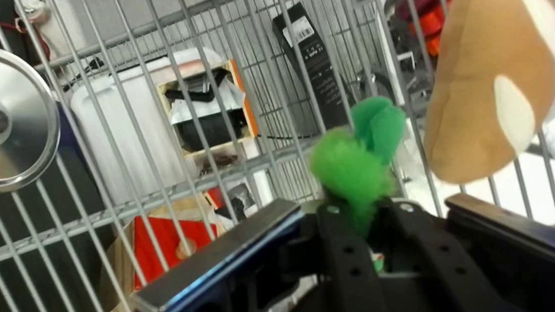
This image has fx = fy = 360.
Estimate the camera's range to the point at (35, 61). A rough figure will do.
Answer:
roughly 913 millimeters
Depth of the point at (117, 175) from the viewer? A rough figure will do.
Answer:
roughly 689 millimeters
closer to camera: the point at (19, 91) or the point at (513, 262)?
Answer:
the point at (513, 262)
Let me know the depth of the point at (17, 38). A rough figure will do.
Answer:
roughly 874 millimeters
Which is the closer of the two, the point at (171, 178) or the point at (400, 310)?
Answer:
the point at (400, 310)
